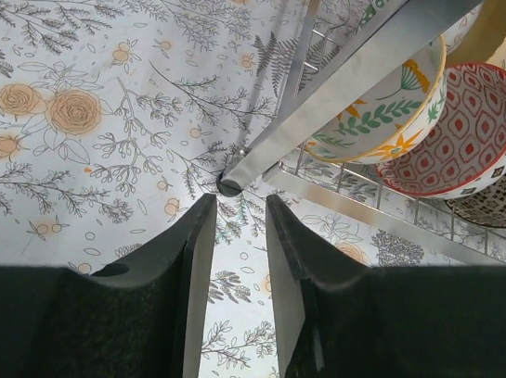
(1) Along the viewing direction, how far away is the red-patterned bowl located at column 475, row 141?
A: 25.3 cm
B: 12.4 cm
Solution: A: 25.3 cm
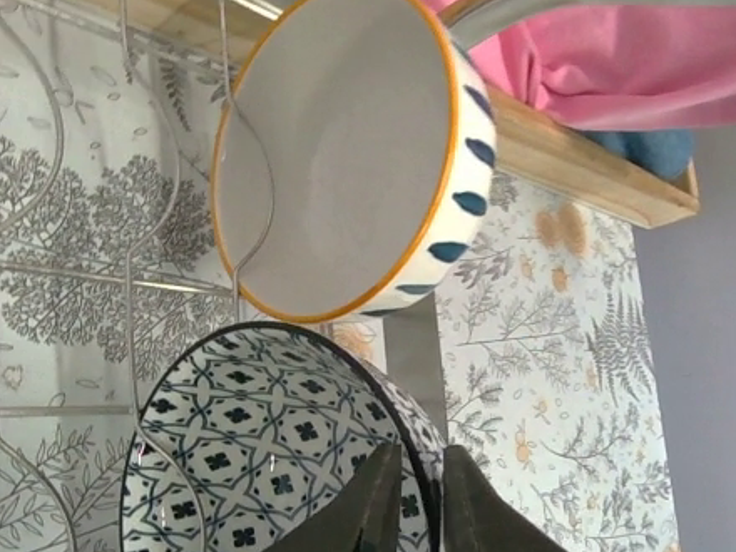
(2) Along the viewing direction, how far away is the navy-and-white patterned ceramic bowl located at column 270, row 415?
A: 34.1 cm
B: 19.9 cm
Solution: B: 19.9 cm
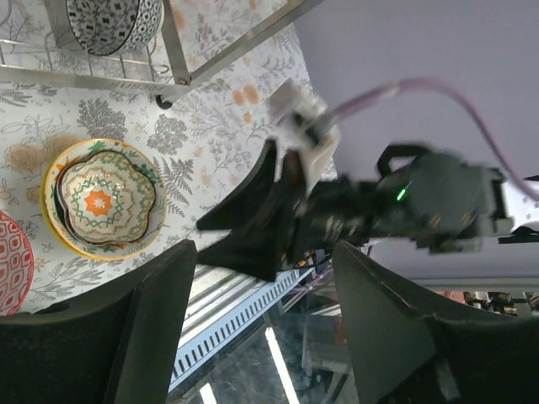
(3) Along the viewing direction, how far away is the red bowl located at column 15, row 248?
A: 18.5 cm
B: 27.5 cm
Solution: B: 27.5 cm
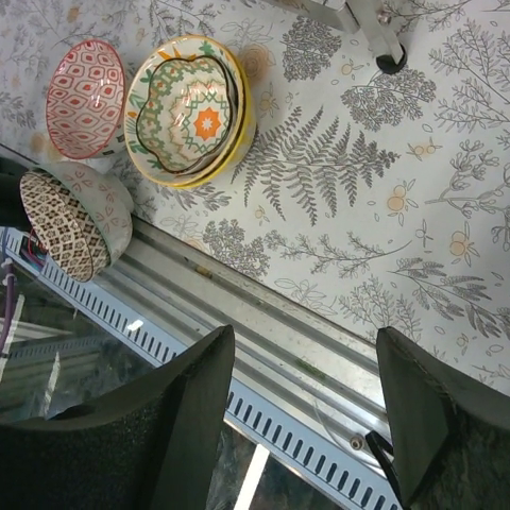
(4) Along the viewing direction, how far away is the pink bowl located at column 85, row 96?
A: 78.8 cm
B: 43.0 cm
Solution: B: 43.0 cm
